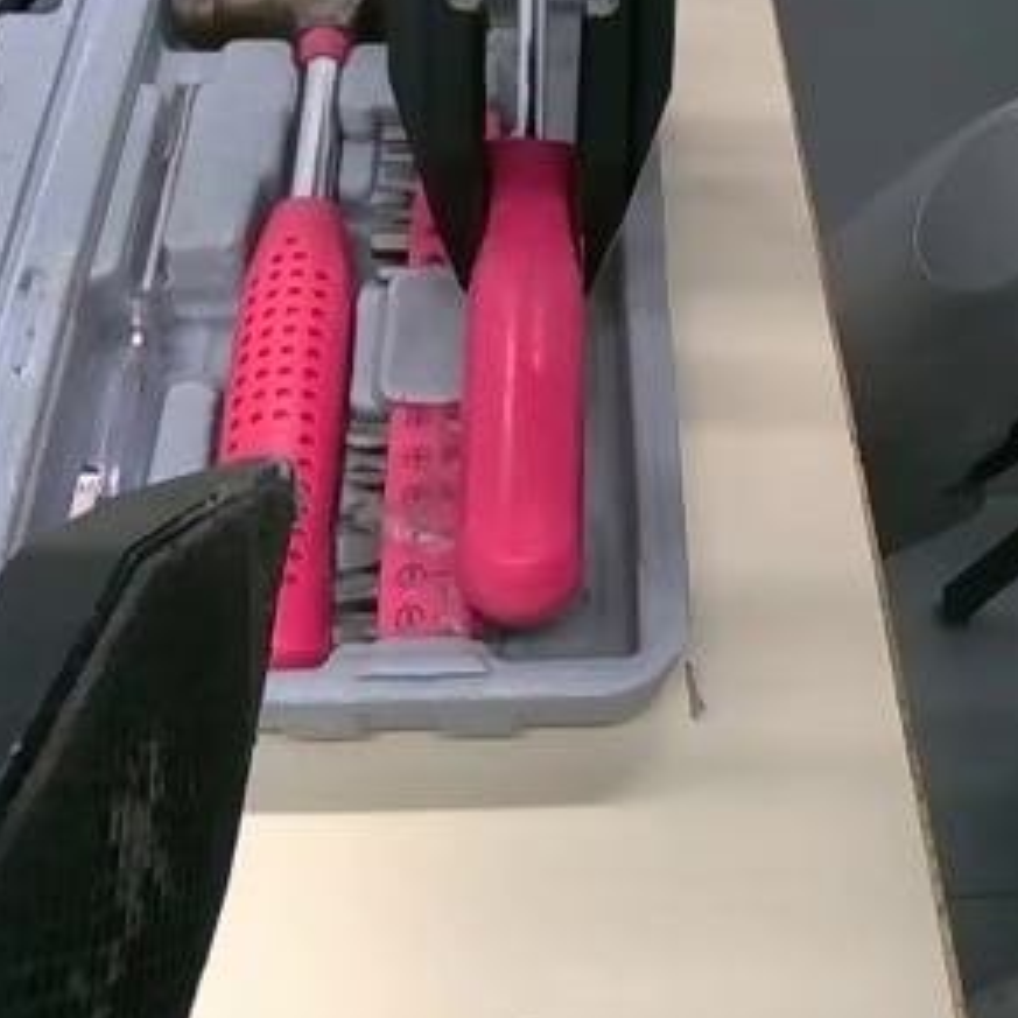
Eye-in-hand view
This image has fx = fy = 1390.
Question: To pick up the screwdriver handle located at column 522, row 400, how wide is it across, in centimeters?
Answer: 2.0 cm

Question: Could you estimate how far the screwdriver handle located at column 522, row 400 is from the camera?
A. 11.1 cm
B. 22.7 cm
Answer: B

